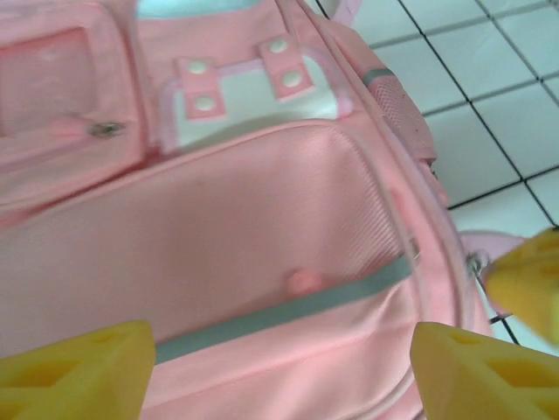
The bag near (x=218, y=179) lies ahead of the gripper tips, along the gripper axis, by 4.3 inches.
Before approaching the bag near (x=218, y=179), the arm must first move 1.4 inches to the left and 0.2 inches up.
